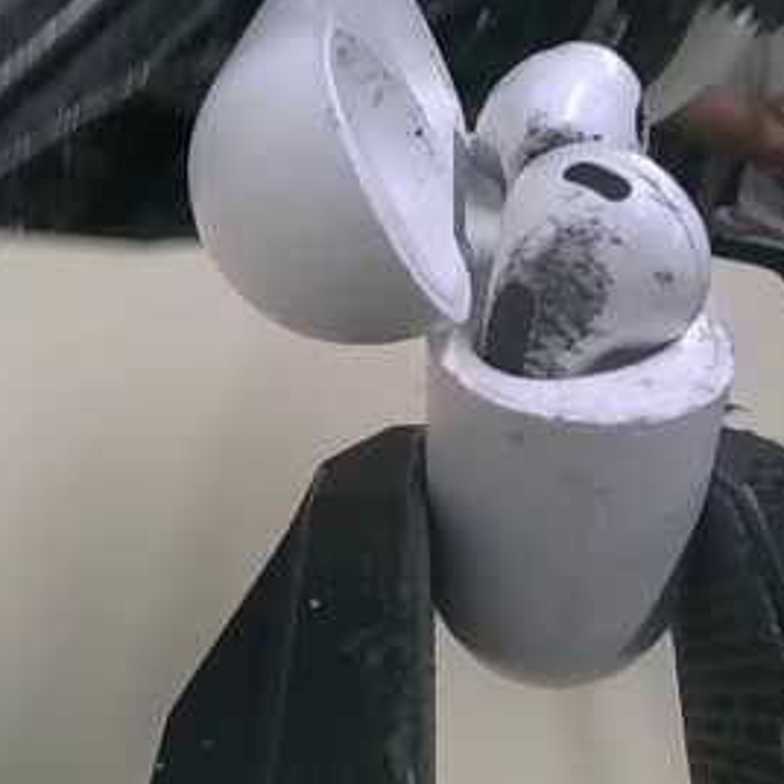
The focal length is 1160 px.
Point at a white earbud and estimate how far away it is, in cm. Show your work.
Position in the image: (607, 261)
Endpoints: (590, 371), (611, 147)
Apparent size = √((611 - 590)² + (371 - 147)²) = 225 px
Physical size ≈ 1.4 cm
Distance = focal length · physical size / apparent size = 1160 · 1.4 / 225 = 7.2 cm
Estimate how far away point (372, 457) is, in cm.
8.3
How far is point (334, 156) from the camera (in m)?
0.07
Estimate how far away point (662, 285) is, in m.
0.07
